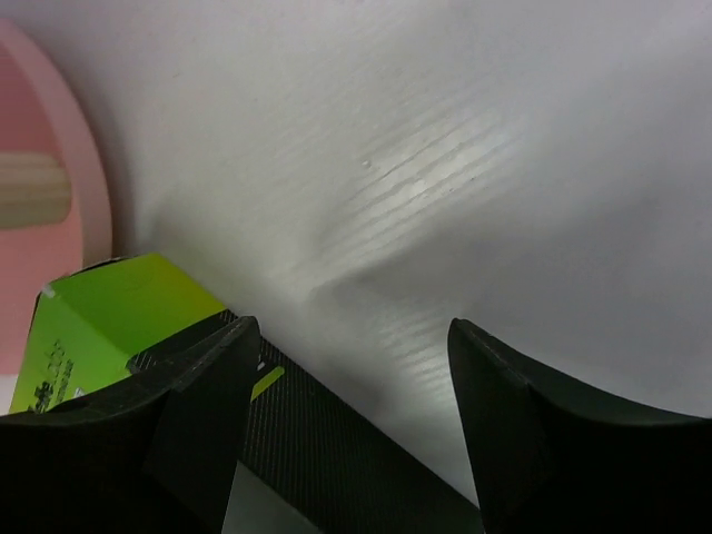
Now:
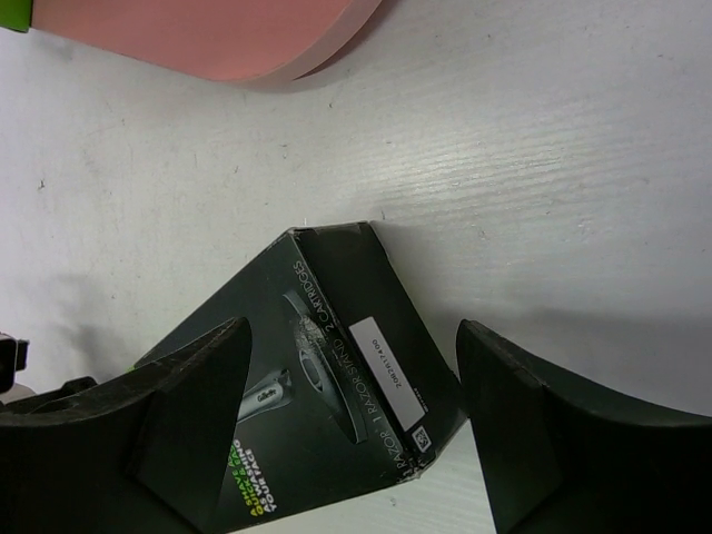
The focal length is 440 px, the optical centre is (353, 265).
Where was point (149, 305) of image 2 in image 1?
out of view
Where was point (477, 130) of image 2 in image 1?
hidden
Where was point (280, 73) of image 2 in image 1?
hidden
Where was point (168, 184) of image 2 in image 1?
hidden
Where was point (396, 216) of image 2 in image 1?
hidden
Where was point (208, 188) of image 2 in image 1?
hidden
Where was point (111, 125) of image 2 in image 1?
out of view
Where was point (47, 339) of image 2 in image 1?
out of view
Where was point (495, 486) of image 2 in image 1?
on the gripper
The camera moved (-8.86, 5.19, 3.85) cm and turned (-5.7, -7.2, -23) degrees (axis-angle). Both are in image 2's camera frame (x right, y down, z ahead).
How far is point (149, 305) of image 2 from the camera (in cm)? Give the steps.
Same point in image 1: out of view, so can't triangulate
Depth: about 30.9 cm
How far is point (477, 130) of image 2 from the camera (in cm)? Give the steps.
Same point in image 1: hidden, so can't triangulate
Depth: about 17.1 cm
